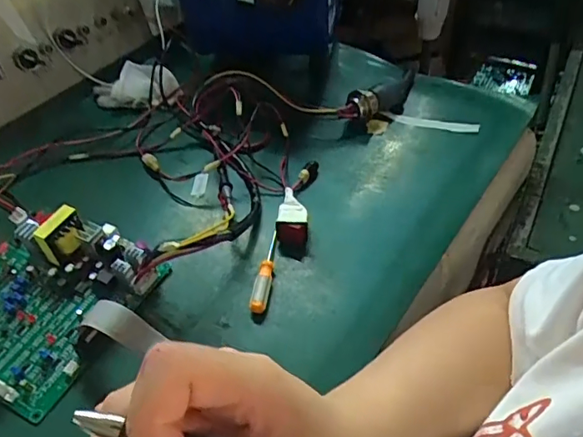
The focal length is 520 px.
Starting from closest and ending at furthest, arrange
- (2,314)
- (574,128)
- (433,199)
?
(2,314), (433,199), (574,128)

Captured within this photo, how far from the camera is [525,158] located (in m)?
0.638

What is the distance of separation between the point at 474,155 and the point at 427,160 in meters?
0.064

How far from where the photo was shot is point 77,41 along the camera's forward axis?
0.656m

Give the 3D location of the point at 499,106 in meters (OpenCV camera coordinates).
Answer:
(0.257, -0.139, 0.643)

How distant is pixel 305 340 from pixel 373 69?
1.351 ft

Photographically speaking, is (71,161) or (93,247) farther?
(71,161)

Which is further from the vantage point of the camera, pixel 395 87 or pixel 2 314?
pixel 395 87

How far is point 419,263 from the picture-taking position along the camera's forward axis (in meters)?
0.544

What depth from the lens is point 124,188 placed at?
602 millimetres

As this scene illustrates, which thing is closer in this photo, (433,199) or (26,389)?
(26,389)

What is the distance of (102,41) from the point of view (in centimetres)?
69.7

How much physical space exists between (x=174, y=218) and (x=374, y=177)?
0.738 ft

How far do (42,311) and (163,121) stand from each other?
0.270 meters

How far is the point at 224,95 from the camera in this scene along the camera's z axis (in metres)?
0.617

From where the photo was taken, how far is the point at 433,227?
569mm

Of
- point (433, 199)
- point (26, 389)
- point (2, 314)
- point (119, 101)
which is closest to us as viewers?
point (26, 389)

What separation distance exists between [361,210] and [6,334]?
14.18 inches

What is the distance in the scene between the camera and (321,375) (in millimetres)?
467

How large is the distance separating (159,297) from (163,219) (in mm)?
109

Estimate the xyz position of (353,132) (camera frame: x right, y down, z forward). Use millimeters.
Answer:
(73, -102, 614)

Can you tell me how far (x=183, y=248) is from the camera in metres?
0.456

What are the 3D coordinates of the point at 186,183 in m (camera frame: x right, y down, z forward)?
(-0.116, -0.038, 0.574)
